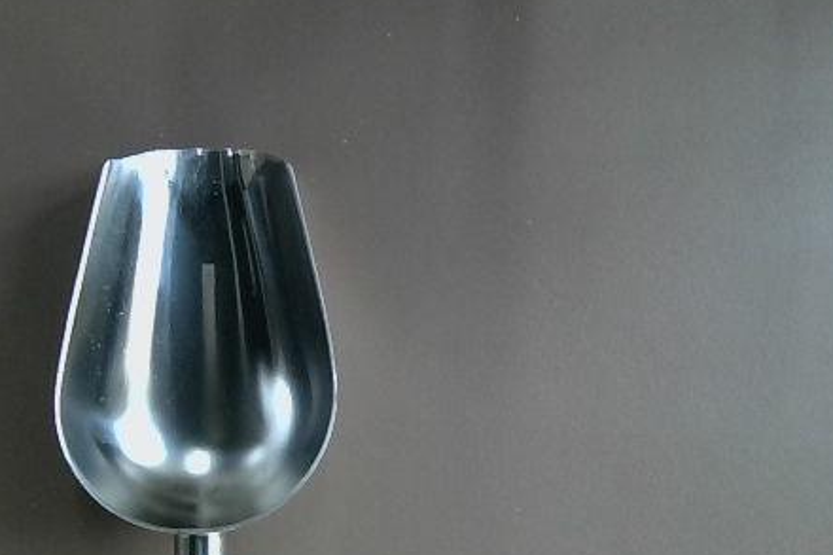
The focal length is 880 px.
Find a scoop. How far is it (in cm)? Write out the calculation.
Position in the image: (195, 391)
Opposite edges: (64, 455), (287, 498)
Size in the image = √((287 - 64)² + (498 - 455)²) = 227 px
Real size ≈ 7.7 cm
Distance from the camera = focal length × real size / size in the image = 880 × 7.7 / 227 = 29.9 cm
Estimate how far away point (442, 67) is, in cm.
34.1
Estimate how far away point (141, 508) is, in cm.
29.6
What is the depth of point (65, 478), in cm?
34.0
